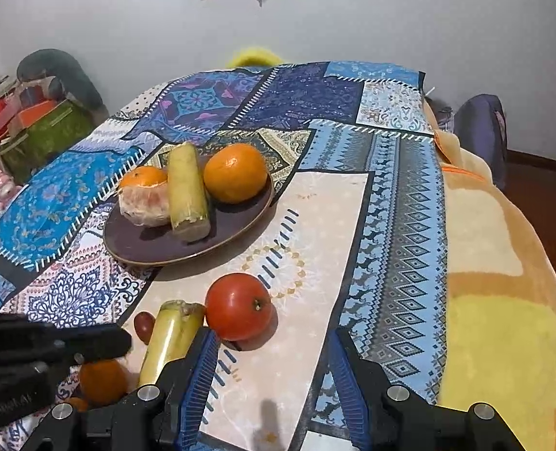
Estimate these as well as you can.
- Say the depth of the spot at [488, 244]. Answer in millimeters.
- 238mm
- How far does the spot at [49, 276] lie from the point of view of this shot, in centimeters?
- 27.8cm
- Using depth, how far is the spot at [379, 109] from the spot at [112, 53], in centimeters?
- 145.3cm
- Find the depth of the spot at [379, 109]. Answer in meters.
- 0.449m
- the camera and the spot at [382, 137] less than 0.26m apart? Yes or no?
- no
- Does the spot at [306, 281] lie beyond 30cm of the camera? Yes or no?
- no
